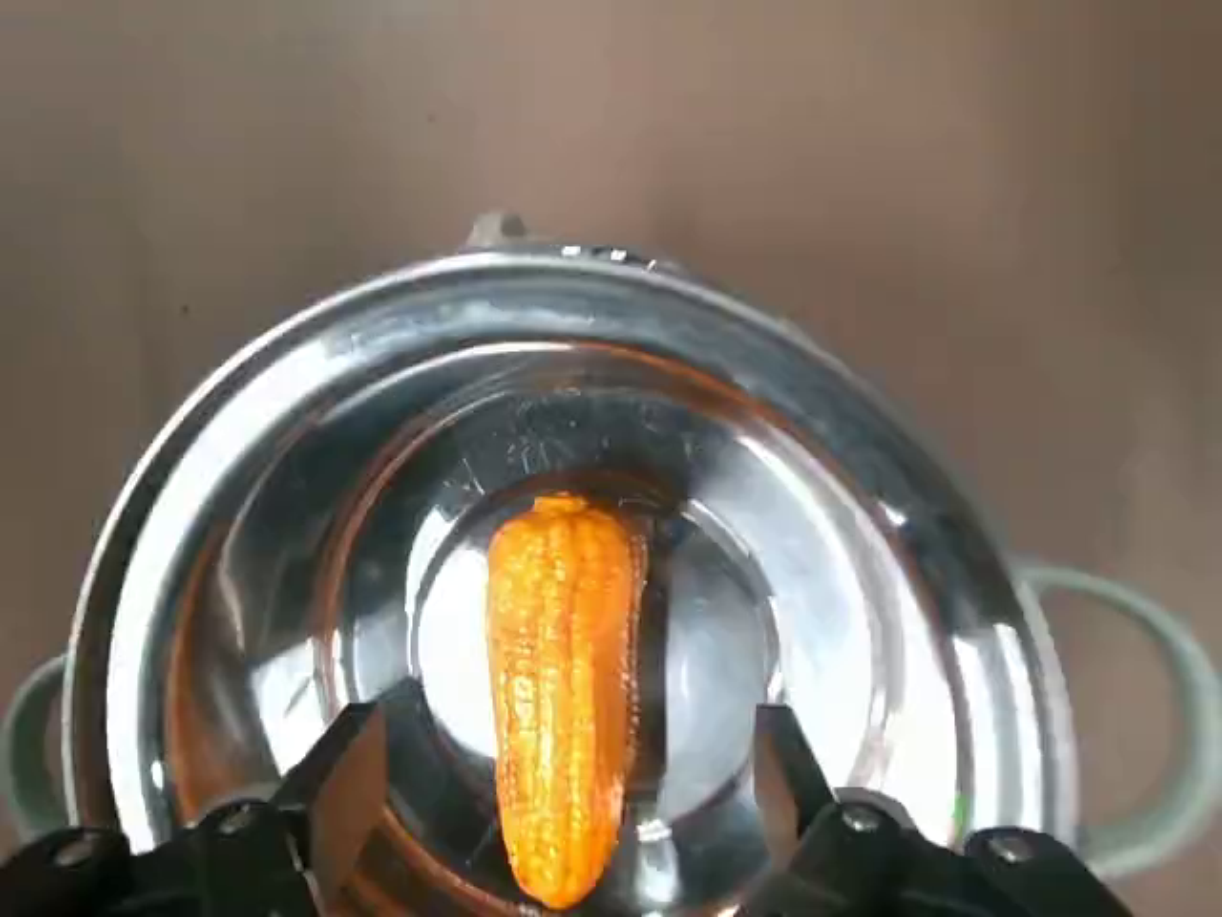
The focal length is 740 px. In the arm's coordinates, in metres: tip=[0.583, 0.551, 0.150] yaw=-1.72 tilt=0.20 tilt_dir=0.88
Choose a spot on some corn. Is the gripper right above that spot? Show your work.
Corn: pixel (564, 652)
Where the gripper would land: (620, 646)
Error right in the image ≈ -0.014 m
Error up in the image ≈ 0.000 m
Image right, in the arm's axes = (cos(yaw), sin(yaw)) = (cos(-1.72), sin(-1.72)) = (-0.149, -0.989)
Image up, in the arm's axes = (-sin(yaw), cos(yaw)) = (0.989, -0.149)
Move = error right × image right + error up × image up = -0.014 × (-0.149, -0.989) + 0.000 × (0.989, -0.149) = (0.002, 0.014) m
Goal = tip + move = (0.583, 0.551) + (0.002, 0.014) = (0.585, 0.565) m
Length of the move = √(0.002² + 0.014²) = 0.014 m
Lined up (within 0.02 m)? 0.014 < 0.02, so yes
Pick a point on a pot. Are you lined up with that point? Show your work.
Pot: pixel (251, 497)
Where the gripper would land: (620, 646)
Error right in the image ≈ -0.097 m
Error up in the image ≈ 0.045 m
Image right, in the arm's axes = (cos(yaw), sin(yaw)) = (cos(-1.72), sin(-1.72)) = (-0.149, -0.989)
Image up, in the arm's axes = (-sin(yaw), cos(yaw)) = (0.989, -0.149)
Move = error right × image right + error up × image up = -0.097 × (-0.149, -0.989) + 0.045 × (0.989, -0.149) = (0.059, 0.089) m
Goal = tip + move = (0.583, 0.551) + (0.059, 0.089) = (0.642, 0.640) m
Length of the move = √(0.059² + 0.089²) = 0.107 m
Lined up (within 0.02 m)? 0.107 ≥ 0.02, so no
